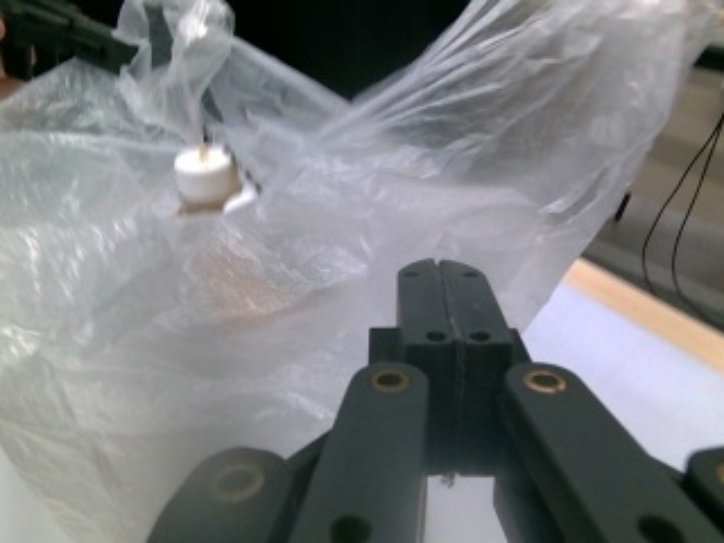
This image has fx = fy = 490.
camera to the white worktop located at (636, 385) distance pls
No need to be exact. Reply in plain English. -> That's 332 millimeters.
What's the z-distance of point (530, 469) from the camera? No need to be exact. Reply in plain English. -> It's roughly 59 millimeters from the lens.
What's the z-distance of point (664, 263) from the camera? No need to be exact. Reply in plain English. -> 1487 millimeters, roughly.
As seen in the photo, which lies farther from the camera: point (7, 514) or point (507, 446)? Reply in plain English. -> Point (7, 514) is the more distant one.
